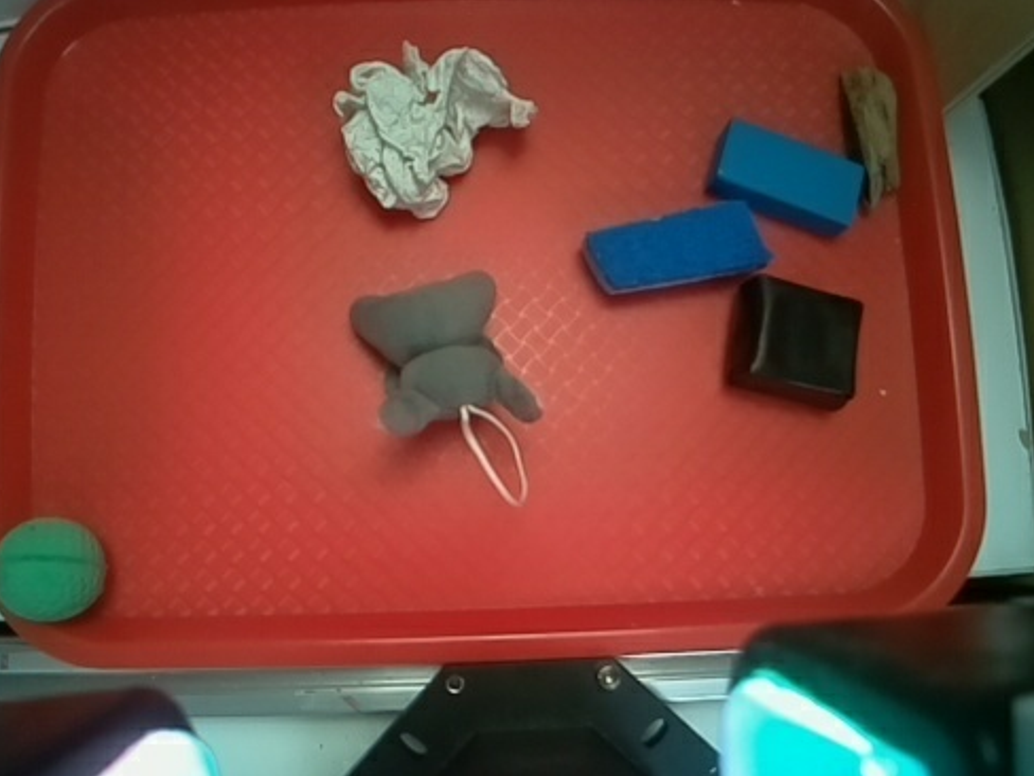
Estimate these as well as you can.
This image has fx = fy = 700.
* **3D distance between the black rectangular block at (793, 338) and the red textured plastic tray at (217, 391):** 0.225 m
* **3D distance between the grey plush mouse at (439, 350) and the crumpled white paper wad at (422, 126):** 0.098 m
* **3D distance between the green knitted ball at (49, 567) and the small brown scrap at (867, 121):** 0.368 m
* **estimated depth of the black rectangular block:** 0.263 m
* **the black rectangular block width, estimated:** 0.049 m
